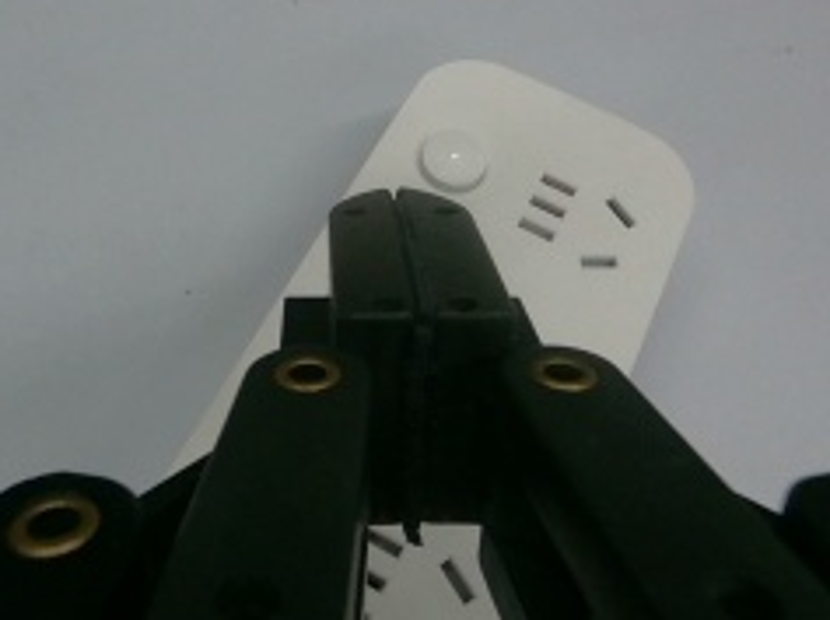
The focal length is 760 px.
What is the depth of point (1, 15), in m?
0.22
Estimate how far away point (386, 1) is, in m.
0.23
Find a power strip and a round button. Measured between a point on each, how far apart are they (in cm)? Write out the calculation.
Power strip: pixel (572, 190), depth ≈ 16.5 cm
Round button: pixel (450, 159), depth ≈ 16.6 cm
Offset in the image plane ≈ 2.7 cm
Depth offset = 16.6 − 16.5 = 0.1 cm
Straight-line distance = √(offset in the image plane² + depth offset²) = √(2.7² + 0.1²) = 2.7 cm
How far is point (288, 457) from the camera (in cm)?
6.3
